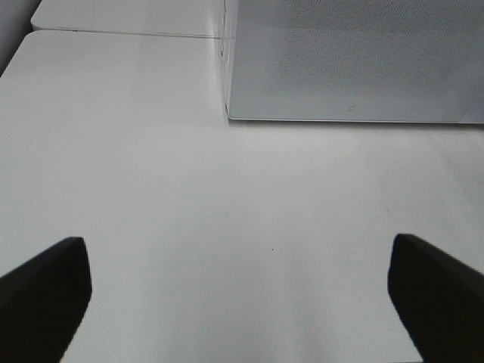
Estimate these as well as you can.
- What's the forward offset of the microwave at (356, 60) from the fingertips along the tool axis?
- 38.4 centimeters along the approach axis.
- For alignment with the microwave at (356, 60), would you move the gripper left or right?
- Right for the microwave at (356, 60).
